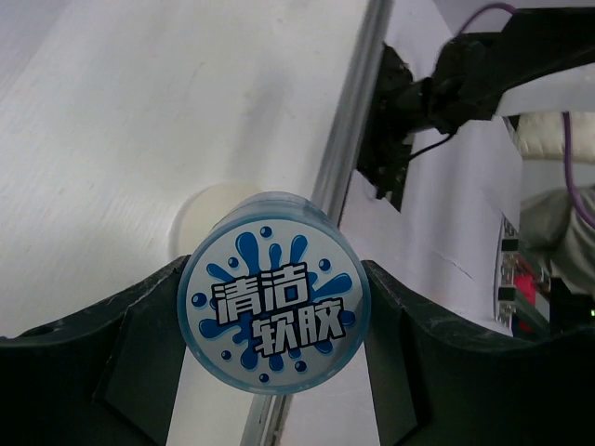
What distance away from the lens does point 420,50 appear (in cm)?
56.1

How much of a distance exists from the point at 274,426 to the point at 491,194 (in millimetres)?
632

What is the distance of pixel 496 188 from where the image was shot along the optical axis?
0.757m

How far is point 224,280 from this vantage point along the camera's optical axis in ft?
0.376

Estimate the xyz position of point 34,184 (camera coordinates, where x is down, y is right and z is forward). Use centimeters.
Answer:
(-2.5, -15.0, 21.3)

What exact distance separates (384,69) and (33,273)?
44.7 cm

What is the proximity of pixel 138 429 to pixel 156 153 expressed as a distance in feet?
0.756

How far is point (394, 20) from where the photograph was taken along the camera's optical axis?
51.7cm

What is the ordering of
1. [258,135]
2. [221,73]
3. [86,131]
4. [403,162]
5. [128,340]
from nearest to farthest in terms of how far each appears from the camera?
1. [128,340]
2. [86,131]
3. [221,73]
4. [258,135]
5. [403,162]

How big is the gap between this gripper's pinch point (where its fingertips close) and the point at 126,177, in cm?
15.4

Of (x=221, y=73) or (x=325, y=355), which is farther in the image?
(x=221, y=73)

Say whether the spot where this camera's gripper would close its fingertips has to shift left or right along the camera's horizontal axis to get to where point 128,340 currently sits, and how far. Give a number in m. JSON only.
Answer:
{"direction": "left", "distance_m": 0.025}

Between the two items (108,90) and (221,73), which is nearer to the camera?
(108,90)

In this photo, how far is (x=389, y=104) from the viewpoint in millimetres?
463

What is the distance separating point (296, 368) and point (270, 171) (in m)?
0.241

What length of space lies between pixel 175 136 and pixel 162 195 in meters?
0.047

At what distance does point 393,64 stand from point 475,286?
15.79 inches

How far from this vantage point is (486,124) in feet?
2.449

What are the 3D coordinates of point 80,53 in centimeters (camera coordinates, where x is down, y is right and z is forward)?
(-11.3, -13.7, 23.5)

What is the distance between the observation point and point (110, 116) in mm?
244

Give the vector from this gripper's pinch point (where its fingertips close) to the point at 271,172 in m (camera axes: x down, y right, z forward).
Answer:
(-0.067, -0.012, 0.189)

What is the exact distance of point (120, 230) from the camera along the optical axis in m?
0.243

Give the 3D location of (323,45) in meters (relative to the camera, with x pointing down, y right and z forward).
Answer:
(-0.201, 0.037, 0.404)

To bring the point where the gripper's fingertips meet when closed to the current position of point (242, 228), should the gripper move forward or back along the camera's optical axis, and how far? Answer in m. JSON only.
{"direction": "back", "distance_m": 0.036}

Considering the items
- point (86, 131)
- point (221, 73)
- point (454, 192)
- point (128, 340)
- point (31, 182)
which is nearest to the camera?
point (128, 340)

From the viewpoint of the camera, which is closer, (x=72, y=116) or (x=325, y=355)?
(x=325, y=355)

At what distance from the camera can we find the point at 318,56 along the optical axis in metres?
0.396
